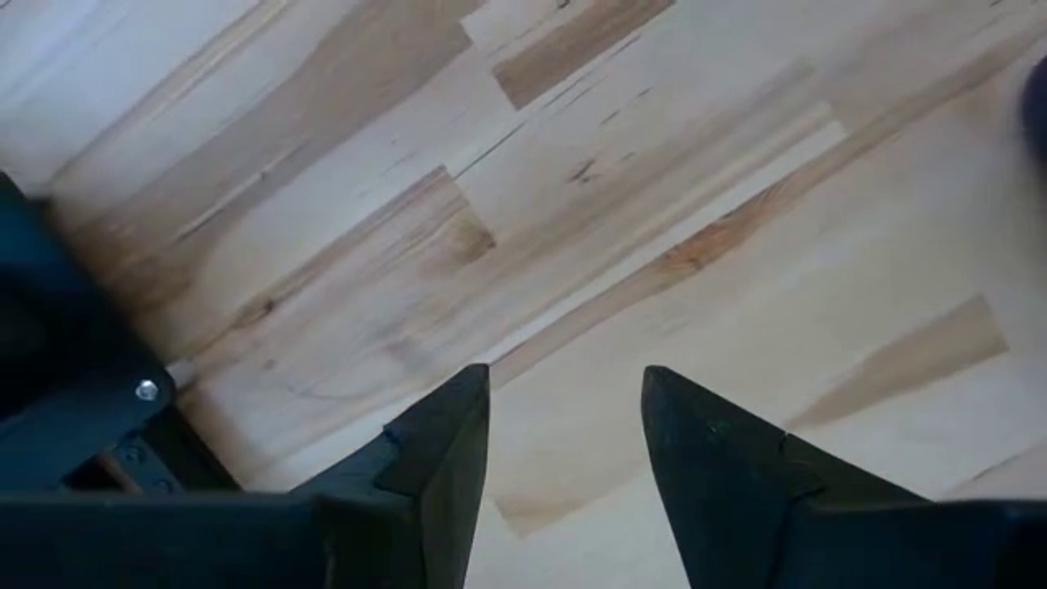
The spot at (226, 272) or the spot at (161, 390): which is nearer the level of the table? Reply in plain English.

The one that's lower is the spot at (226, 272).

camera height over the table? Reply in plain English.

The lens's height over the table is 24.4 cm.

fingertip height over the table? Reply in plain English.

The tool tip's height over the table is 14.0 cm.

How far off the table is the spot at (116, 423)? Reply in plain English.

Relative to the table, the height of the spot at (116, 423) is 2.6 cm.

